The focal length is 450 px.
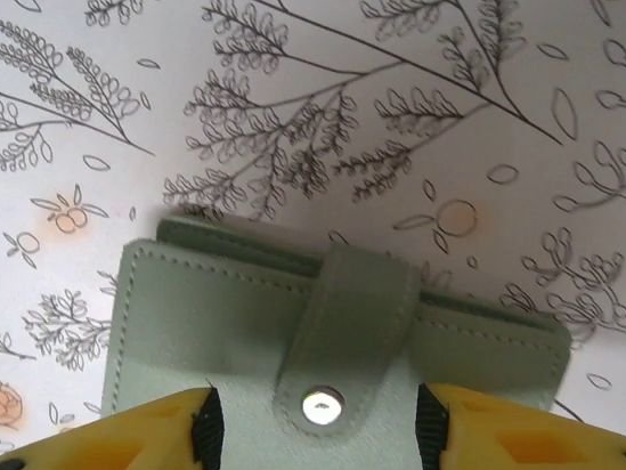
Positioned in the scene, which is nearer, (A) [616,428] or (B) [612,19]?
(B) [612,19]

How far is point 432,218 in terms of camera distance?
0.341 feet

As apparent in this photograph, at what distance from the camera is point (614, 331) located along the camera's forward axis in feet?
0.357

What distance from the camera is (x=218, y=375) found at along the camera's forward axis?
0.110 meters

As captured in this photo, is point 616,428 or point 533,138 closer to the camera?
point 533,138

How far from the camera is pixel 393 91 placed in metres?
0.095

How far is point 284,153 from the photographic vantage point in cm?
10.2

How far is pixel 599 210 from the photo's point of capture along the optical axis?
0.326 ft

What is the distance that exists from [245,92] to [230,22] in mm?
15

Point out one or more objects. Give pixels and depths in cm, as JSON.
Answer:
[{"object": "flat grey-green stitched card holder", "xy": [233, 327], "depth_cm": 10.6}, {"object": "floral worktop", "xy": [290, 77], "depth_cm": 9.6}]

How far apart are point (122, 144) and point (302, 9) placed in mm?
51

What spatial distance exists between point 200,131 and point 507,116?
0.068 metres

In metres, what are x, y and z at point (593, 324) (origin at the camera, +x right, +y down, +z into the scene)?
(0.069, 0.022, 0.109)

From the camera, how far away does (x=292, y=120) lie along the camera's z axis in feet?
0.326

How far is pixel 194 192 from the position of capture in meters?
0.107

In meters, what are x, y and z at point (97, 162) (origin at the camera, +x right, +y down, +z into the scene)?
(-0.052, -0.017, 0.107)

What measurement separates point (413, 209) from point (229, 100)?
48 mm
